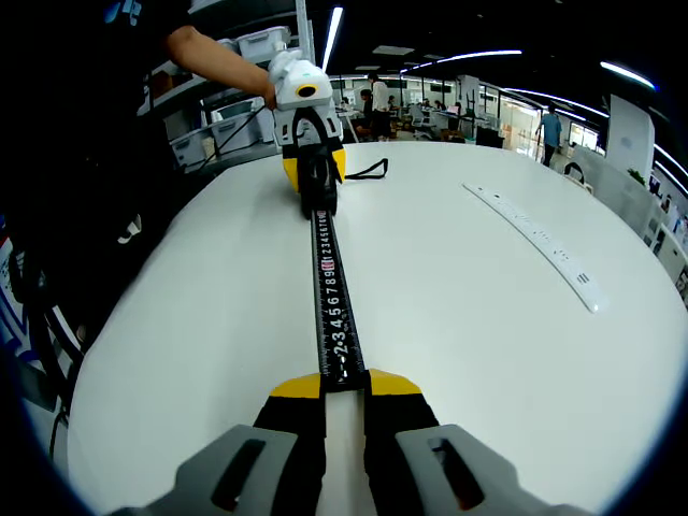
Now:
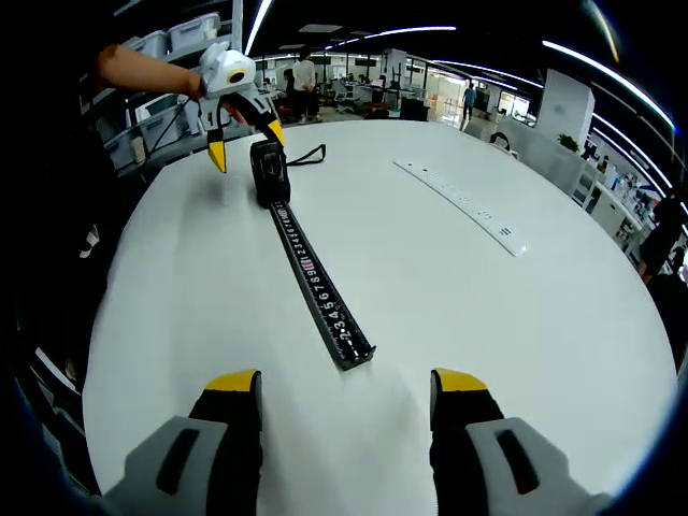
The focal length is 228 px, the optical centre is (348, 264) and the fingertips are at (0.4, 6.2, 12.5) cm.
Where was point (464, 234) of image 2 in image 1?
[537, 277]
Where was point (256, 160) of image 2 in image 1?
[300, 163]
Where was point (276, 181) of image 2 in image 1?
[322, 188]
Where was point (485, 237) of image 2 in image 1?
[559, 280]
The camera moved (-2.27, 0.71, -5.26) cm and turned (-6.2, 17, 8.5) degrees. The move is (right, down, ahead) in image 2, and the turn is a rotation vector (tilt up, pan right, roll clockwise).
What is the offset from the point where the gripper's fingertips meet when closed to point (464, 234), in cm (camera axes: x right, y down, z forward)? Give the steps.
Same point in image 1: (537, 277)
Lens distortion: too large to triangulate
Depth by eye ≈ 26.8 cm
Right of the camera ≈ 15.2 cm
Down from the camera ≈ -3.9 cm
Offset = (right, down, depth) − fingertips = (15.2, -3.9, 26.8) − (0.4, 6.2, 12.5) = (14.8, -10.1, 14.3) cm
Would closing now pinch that exact spot? no
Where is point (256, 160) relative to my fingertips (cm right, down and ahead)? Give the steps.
Same point in image 1: (300, 163)
Lens distortion: too large to triangulate
Depth by eye ≈ 25.9 cm
Right of the camera ≈ -12.1 cm
Down from the camera ≈ -13.7 cm
Offset = (right, down, depth) − fingertips = (-12.1, -13.7, 25.9) − (0.4, 6.2, 12.5) = (-12.5, -19.9, 13.4) cm
Would closing now pinch that exact spot? no
